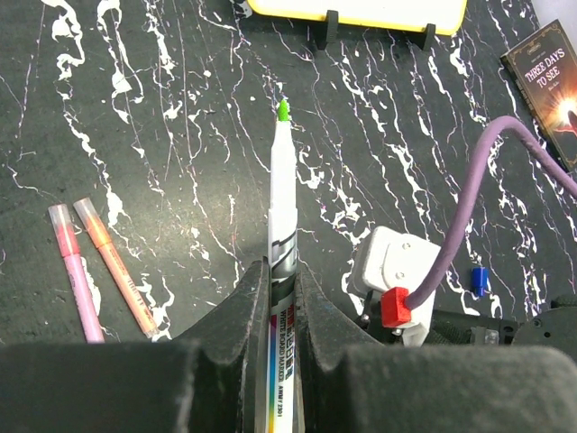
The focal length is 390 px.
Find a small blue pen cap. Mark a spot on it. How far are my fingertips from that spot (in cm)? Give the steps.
Where the fingertips would meet: at (281, 269), depth ~ 14.9 cm
Small blue pen cap: at (480, 271), depth ~ 47.2 cm
Ahead = object depth - fingertip depth = 47.2 - 14.9 = 32.3 cm
Right of the fingertips ~ 23.8 cm
Down from the fingertips ~ 4.3 cm
Distance = sqrt(ahead**2 + right**2 + down**2) = sqrt(32.3**2 + 23.8**2 + 4.3**2) = 40.4 cm
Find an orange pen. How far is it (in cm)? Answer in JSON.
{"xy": [90, 218], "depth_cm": 29.9}
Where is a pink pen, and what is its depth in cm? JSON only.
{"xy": [59, 211], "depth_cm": 28.9}
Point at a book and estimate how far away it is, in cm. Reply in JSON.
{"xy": [542, 63], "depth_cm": 60.2}
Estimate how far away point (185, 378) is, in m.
0.036
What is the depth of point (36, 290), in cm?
28.3
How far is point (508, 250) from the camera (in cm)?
51.4
